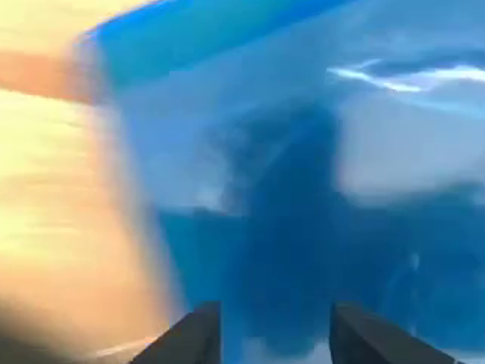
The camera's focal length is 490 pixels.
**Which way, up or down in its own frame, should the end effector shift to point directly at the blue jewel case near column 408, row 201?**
up

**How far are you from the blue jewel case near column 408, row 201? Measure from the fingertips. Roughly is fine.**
5 centimeters

